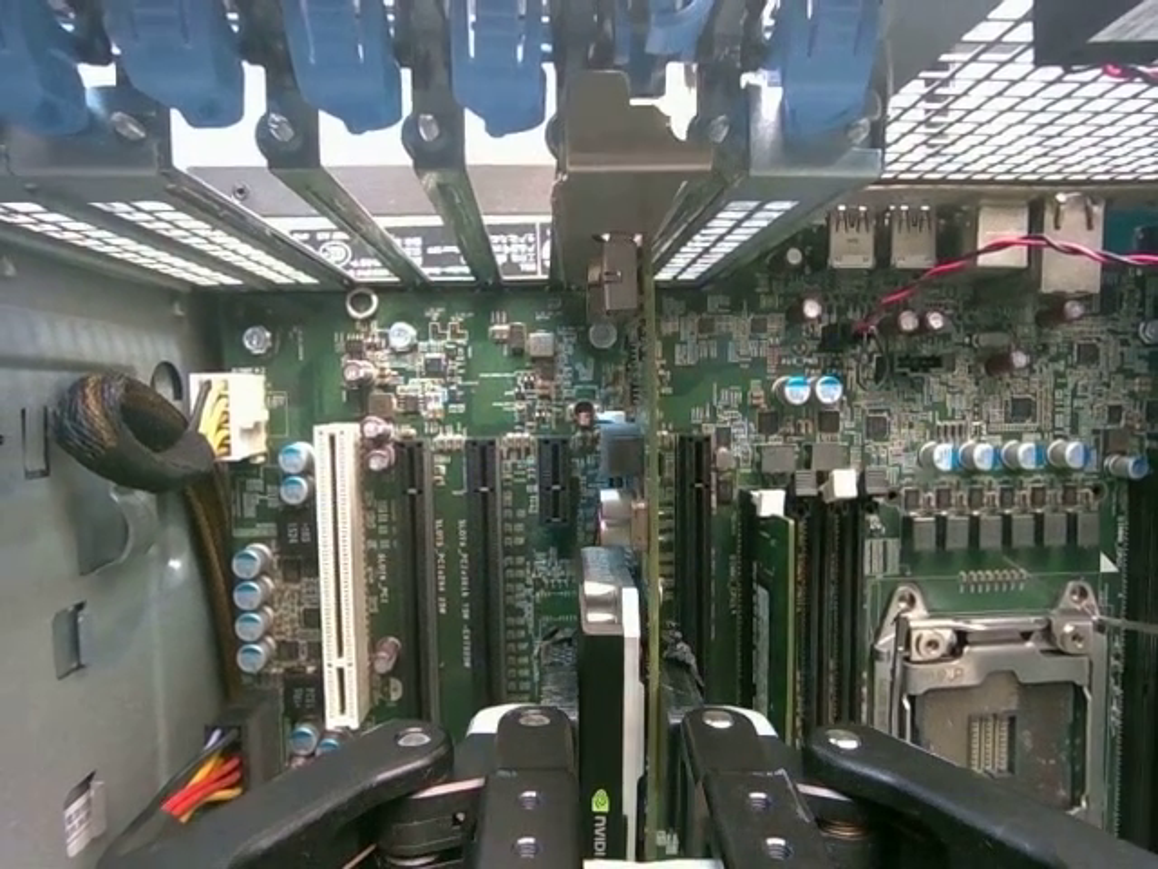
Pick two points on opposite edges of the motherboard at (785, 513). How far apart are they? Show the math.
Actual span ≈ 27.6 cm
Endpoints: (231, 469), (1128, 541)
Apparent span = √((1128 − 231)² + (541 − 469)²) = 900 px
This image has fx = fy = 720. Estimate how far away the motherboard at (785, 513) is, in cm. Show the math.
Distance = focal length × actual span ÷ apparent span = 720 × 27.6 ÷ 900 = 22.1 cm
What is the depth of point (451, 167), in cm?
10.2
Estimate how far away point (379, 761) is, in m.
0.092
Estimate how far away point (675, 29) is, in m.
0.092
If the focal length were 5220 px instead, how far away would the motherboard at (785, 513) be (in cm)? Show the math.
Distance = focal length × actual span ÷ apparent span = 5220 × 27.6 ÷ 900 = 160.1 cm
